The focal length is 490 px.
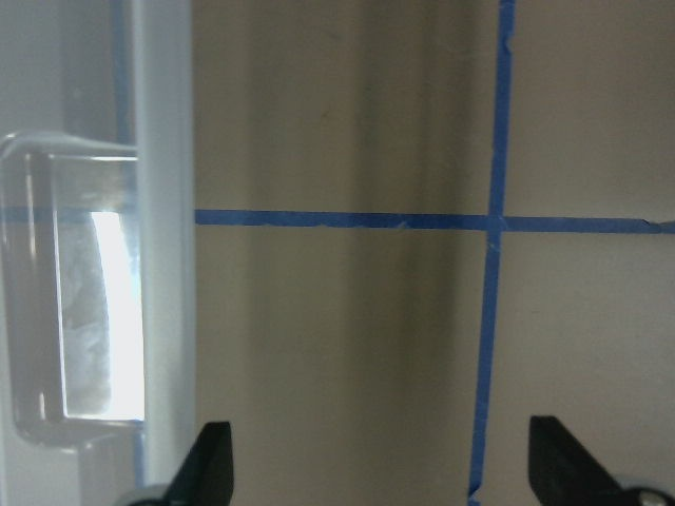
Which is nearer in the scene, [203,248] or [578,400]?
[203,248]

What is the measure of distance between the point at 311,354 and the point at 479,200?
153mm

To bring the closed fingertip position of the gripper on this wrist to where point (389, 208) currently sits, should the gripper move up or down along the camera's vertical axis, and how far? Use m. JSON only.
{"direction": "up", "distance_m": 0.087}

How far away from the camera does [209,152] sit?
0.311 meters

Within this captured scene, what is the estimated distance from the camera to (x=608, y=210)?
1.075ft

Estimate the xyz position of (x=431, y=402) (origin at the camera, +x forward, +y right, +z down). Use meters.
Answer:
(0.346, 0.065, 0.105)

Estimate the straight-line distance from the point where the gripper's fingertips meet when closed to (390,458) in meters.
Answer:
0.214

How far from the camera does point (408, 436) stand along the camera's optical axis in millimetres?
350

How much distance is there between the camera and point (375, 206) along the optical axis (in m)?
0.321

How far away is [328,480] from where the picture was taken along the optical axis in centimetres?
35.4

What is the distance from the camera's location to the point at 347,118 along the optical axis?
1.021ft

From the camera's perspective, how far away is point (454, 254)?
32.9 cm

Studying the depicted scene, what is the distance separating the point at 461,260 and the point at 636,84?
0.520 ft

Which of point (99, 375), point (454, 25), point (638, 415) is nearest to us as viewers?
point (454, 25)

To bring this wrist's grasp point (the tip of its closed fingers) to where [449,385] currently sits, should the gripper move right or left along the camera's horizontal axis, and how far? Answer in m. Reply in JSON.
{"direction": "right", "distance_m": 0.066}

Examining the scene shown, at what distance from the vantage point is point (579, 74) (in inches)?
12.28

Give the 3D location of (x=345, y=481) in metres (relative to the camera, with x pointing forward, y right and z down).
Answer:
(0.354, 0.004, 0.165)

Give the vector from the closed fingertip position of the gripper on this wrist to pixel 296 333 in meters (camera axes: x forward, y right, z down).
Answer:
(0.174, -0.041, -0.003)

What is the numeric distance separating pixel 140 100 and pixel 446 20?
196mm

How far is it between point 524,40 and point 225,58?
0.614 feet

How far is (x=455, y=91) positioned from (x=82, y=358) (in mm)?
302

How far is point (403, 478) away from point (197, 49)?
323 mm

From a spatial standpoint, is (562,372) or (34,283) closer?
(34,283)

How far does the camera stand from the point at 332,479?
13.92 inches

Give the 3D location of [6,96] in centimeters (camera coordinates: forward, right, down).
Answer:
(30.0, -20.5, -9.7)

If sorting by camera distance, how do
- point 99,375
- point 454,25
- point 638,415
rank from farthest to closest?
1. point 638,415
2. point 99,375
3. point 454,25

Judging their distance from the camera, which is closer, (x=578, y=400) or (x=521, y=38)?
(x=521, y=38)
